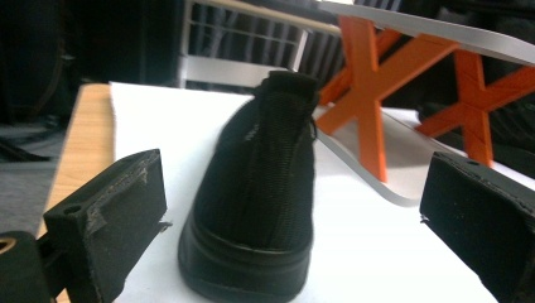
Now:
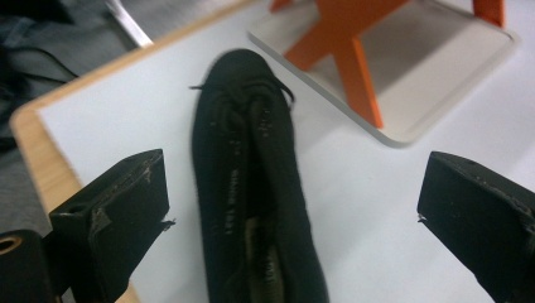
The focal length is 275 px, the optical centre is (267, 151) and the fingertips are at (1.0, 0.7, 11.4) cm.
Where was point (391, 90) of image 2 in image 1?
[396, 170]
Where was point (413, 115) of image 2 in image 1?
[411, 186]
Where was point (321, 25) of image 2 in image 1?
[353, 93]
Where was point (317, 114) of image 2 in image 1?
[331, 163]
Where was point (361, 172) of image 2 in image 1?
[360, 205]
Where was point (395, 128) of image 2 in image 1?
[396, 188]
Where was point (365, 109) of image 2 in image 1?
[373, 162]
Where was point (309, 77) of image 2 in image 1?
[331, 140]
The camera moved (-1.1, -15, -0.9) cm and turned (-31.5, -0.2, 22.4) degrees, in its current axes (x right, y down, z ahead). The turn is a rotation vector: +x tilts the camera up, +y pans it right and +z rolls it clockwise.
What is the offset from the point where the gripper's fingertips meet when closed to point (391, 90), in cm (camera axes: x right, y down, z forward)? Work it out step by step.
Match in image 1: (396, 170)
Lens distortion: small
Corrected for the turn = (396, 170) rotated by (31.5, 0.2, -22.4) degrees = (385, -54)
Shift in y = -54 - 90 = -144 px
Pixels from centre = -54 - 151 = -205 px
Depth = (focal length · move down - pixels from centre · move ahead) / shift = (275 · (-15) - (-205) · (-0.9)) / (-144) = (-4125 - 184.5) / (-144) = -4309.5 / (-144) = 29.9 cm
Right of the camera ≈ 13.6 cm
Down from the camera ≈ -6.8 cm
From the fingertips = (right, down, depth) - fingertips = (13.6, -6.8, 29.9) - (1.0, 0.7, 11.4) = (12.6, -7.5, 18.5) cm
Would the fingertips close on that exact spot? no
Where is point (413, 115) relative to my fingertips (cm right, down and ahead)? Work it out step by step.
Match in image 1: (411, 186)
Lens distortion: small
Corrected for the turn = (411, 186) rotated by (31.5, 0.2, -22.4) degrees = (404, -40)
Shift in y = -40 - 115 = -155 px
Pixels from centre = -40 - 151 = -191 px
Depth = (focal length · move down - pixels from centre · move ahead) / shift = (275 · (-15) - (-191) · (-0.9)) / (-155) = (-4125 - 171.9) / (-155) = -4296.9 / (-155) = 27.7 cm
Right of the camera = (x - centre x) · depth / focal length = (413 - 267) · 27.7 / 275 = 14.7 cm
Down from the camera = (y - centre y) · depth / focal length = (115 - 151) · 27.7 / 275 = -3.6 cm
From the fingertips = (right, down, depth) - fingertips = (14.7, -3.6, 27.7) - (1.0, 0.7, 11.4) = (13.7, -4.3, 16.3) cm
Would the fingertips close on that exact spot? no
